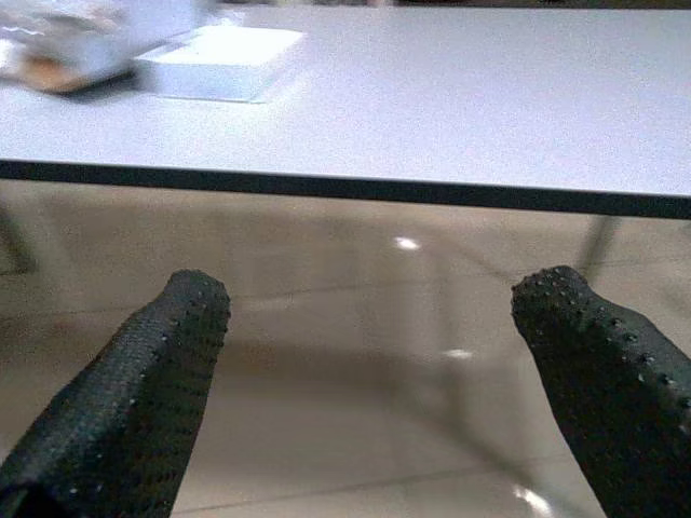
Q1. Depth to the spot at pixel column 184, row 297, please.
A1. 8.3cm

Q2. Check: the spot at pixel column 641, row 407 nearer than 3cm to camera? Yes or no?
A2. No

Q3. For this image, determine the depth of the spot at pixel column 130, row 19.
A3. 37.1cm

Q4. Please compute the straight-line distance between the spot at pixel column 516, row 179 and the spot at pixel column 163, row 183.
A4. 22.1cm

Q5. Camera-to-spot at pixel column 573, row 275 range?
A5. 9.0cm

Q6. What's the length of the vector from the spot at pixel column 573, row 275 to the spot at pixel column 641, row 407?
A6. 3.2cm

Q7. Which is at a greater distance from the camera, the spot at pixel column 429, row 81 or the spot at pixel column 516, row 179?
A7. The spot at pixel column 429, row 81

Q8. Along the viewing direction, how far away is the spot at pixel column 163, row 183?
A8. 27.7cm

